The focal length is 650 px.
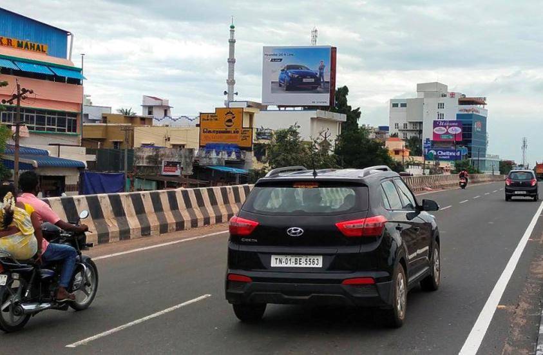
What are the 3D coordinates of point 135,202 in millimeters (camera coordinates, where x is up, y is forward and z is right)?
(-567, 14773, -3109)

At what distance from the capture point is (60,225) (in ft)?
22.8

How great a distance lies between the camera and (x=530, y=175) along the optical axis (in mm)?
33312

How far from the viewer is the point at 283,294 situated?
20.3 ft

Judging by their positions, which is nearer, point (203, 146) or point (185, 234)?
point (185, 234)

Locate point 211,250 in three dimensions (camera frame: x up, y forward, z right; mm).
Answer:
(-1436, 12680, -1176)

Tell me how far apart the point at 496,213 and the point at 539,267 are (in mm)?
13360

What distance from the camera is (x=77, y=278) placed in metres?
7.39

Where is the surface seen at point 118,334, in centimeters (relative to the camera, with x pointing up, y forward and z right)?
(-157, 648, -154)

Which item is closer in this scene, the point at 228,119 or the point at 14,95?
the point at 14,95

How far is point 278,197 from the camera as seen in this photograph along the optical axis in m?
6.57

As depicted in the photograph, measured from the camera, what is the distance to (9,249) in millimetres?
6340

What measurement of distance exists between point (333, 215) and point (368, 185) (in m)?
0.53

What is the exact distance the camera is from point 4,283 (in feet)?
20.5

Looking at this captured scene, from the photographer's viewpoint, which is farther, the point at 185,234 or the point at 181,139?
the point at 181,139

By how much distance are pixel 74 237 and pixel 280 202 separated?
7.95 feet

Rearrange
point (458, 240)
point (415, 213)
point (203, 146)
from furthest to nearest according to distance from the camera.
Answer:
point (203, 146) > point (458, 240) > point (415, 213)

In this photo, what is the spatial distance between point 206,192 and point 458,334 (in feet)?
40.4

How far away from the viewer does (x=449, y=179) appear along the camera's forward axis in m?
58.6

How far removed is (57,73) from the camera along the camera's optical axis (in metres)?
50.6

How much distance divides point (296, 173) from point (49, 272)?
281 cm

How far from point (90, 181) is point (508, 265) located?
3392cm

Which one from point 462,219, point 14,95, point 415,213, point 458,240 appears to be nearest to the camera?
point 415,213
